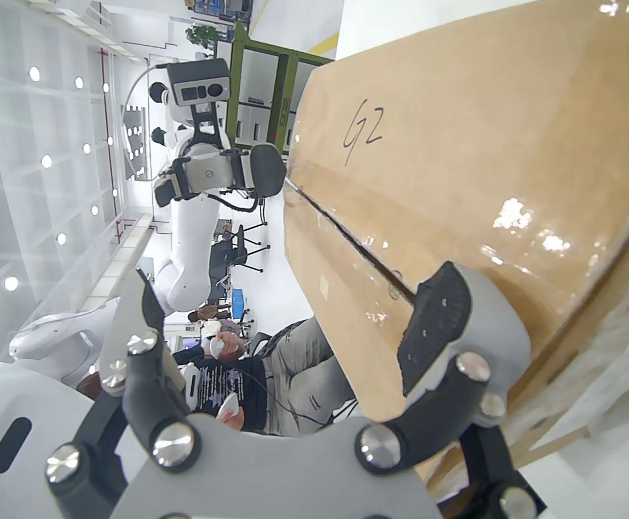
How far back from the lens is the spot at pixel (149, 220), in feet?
17.9 feet

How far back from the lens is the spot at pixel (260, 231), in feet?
13.6 feet

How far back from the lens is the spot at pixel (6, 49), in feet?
9.9 feet

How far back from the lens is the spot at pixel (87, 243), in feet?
15.7 feet

